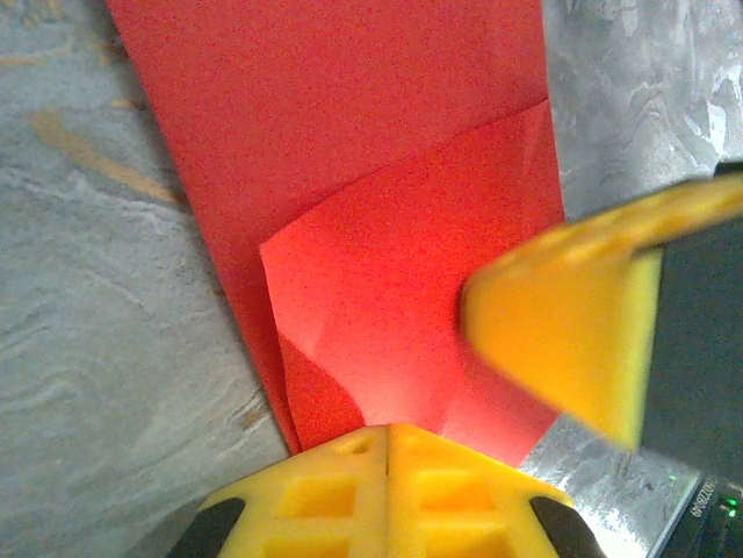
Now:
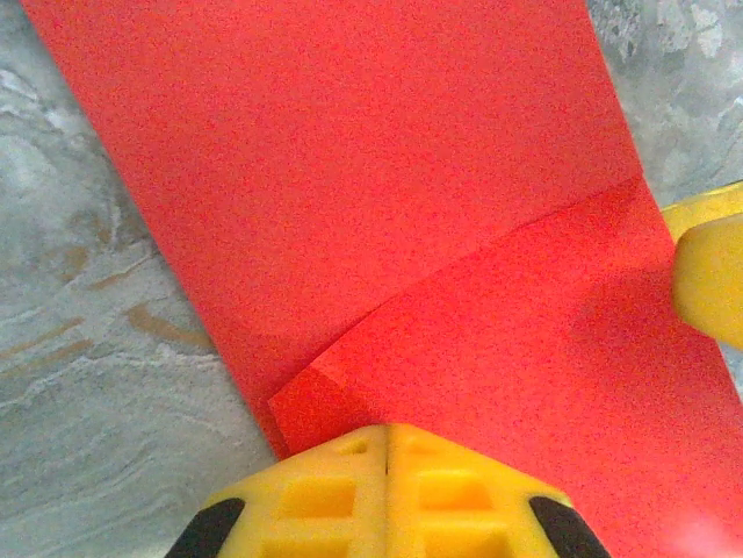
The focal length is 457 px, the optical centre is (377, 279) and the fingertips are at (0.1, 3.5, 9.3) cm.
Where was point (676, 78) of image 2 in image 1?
[604, 45]
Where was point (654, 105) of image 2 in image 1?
[588, 63]
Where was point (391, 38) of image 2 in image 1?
out of view
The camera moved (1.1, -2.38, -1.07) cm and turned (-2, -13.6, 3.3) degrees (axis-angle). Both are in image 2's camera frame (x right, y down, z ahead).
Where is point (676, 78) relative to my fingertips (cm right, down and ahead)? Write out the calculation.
Same point in image 1: (604, 45)
Lens distortion: small
Without the rotation = (604, 45) rotated by (2, 13.6, -3.3) degrees = (749, -36)
Parallax in y = -36 − 78 = -114 px
Pixels from centre = -36 − 279 = -315 px
Depth = (focal length × move down − pixels from centre × move ahead) / parallax = (457 × (-2.38) − (-315) × (-1.07)) / (-114) = (-1087.66 − 337.05) / (-114) = -1424.71 / (-114) = 12.5 cm
Right of the camera ≈ 8.3 cm
Down from the camera ≈ -5.6 cm
Offset = (right, down, depth) − fingertips = (8.3, -5.6, 12.5) − (0.1, 3.5, 9.3) = (8.2, -9.1, 3.2) cm
Between the fingers? no
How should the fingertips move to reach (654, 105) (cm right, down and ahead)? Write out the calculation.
Same point in image 1: (588, 63)
Lens distortion: small
Without the rotation = (588, 63) rotated by (2, 13.6, -3.3) degrees = (728, -10)
Parallax in y = -10 − 105 = -115 px
Pixels from centre = -10 − 279 = -289 px
Depth = (focal length × move down − pixels from centre × move ahead) / parallax = (457 × (-2.38) − (-289) × (-1.07)) / (-115) = (-1087.66 − 309.23) / (-115) = -1396.89 / (-115) = 12.1 cm
Right of the camera = (x − centre x) × depth / focal length = (654 − 377) × 12.1 / 457 = 7.3 cm
Down from the camera = (y − centre y) × depth / focal length = (105 − 279) × 12.1 / 457 = -4.6 cm
Offset = (right, down, depth) − fingertips = (7.3, -4.6, 12.1) − (0.1, 3.5, 9.3) = (7.2, -8.1, 2.8) cm
Between the fingers? no
